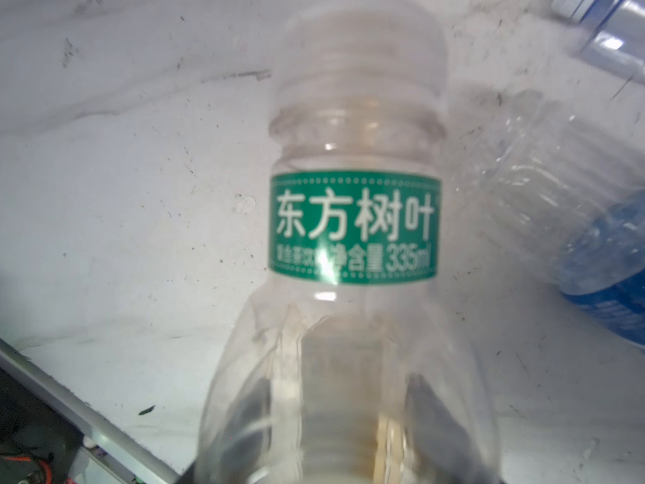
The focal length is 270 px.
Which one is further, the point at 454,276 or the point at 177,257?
the point at 177,257

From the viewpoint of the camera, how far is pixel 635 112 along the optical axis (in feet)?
0.480

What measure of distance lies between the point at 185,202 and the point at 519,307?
0.235 m

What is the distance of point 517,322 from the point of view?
15.1 centimetres

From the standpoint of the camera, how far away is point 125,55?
0.245m

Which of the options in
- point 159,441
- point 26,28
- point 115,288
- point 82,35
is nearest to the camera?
point 159,441

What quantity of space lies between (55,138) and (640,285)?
40.7 centimetres

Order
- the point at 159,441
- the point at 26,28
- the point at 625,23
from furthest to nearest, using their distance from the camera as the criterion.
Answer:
the point at 26,28 > the point at 159,441 > the point at 625,23

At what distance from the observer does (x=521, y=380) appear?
148mm

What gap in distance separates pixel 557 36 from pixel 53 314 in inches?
16.33

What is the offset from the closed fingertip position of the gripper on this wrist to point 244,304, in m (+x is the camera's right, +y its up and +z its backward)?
(-0.057, 0.007, -0.097)

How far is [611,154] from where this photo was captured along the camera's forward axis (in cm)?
14.7

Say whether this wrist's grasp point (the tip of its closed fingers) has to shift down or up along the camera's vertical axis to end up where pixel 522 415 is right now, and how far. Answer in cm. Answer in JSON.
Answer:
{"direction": "down", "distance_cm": 4.2}

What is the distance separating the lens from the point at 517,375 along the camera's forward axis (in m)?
0.149

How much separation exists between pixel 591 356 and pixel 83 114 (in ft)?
1.345

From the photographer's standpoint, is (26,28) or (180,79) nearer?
(180,79)

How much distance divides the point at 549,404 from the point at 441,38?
0.220 m

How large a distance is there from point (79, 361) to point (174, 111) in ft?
0.653

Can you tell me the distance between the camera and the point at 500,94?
16.5 cm

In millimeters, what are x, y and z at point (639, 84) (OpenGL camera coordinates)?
(186, 87, -147)

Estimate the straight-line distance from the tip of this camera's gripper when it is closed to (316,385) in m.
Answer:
0.057

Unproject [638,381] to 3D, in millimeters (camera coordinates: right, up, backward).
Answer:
(165, -68, -135)

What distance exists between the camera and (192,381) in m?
0.197

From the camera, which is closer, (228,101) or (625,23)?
(625,23)

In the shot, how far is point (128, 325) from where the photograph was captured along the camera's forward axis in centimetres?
21.4

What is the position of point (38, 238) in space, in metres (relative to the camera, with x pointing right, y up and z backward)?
(-0.245, 0.003, -0.246)

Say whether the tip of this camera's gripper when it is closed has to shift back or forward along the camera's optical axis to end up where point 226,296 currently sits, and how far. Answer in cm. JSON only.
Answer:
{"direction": "forward", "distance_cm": 10.1}
